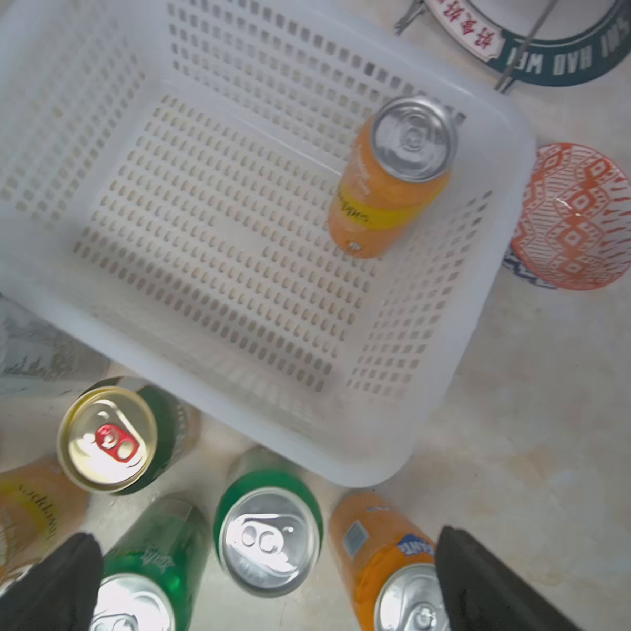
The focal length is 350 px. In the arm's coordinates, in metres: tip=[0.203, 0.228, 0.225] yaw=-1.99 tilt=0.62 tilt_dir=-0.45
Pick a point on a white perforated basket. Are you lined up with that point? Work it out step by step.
White perforated basket: pixel (209, 263)
Spot straight below the gripper: (267, 434)
Gap right in the image: about -0.054 m
Gap up in the image: about 0.140 m
Image right, in the arm's axes = (cos(yaw), sin(yaw)) = (cos(-1.99), sin(-1.99)) = (-0.407, -0.913)
Image up, in the arm's axes = (-sin(yaw), cos(yaw)) = (0.913, -0.407)
Move = gap right * image right + gap up * image up = -0.054 * (-0.407, -0.913) + 0.140 * (0.913, -0.407) = (0.150, -0.008) m
Goal = tip + move = (0.203, 0.228) + (0.150, -0.008) = (0.353, 0.220) m
Length of the move = sqrt(0.150^2 + (-0.008)^2) = 0.150 m
Lined up (within 0.02 m)? 0.150 >= 0.02, so no
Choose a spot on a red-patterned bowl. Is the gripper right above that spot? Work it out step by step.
Red-patterned bowl: pixel (576, 217)
Spot straight below the gripper: (267, 434)
Gap right in the image: about 0.278 m
Gap up in the image: about 0.181 m
Image right, in the arm's axes = (cos(yaw), sin(yaw)) = (cos(-1.99), sin(-1.99)) = (-0.407, -0.913)
Image up, in the arm's axes = (-sin(yaw), cos(yaw)) = (0.913, -0.407)
Move = gap right * image right + gap up * image up = 0.278 * (-0.407, -0.913) + 0.181 * (0.913, -0.407) = (0.052, -0.327) m
Goal = tip + move = (0.203, 0.228) + (0.052, -0.327) = (0.255, -0.099) m
Length of the move = sqrt(0.052^2 + (-0.327)^2) = 0.331 m
Lined up (within 0.02 m)? 0.331 >= 0.02, so no
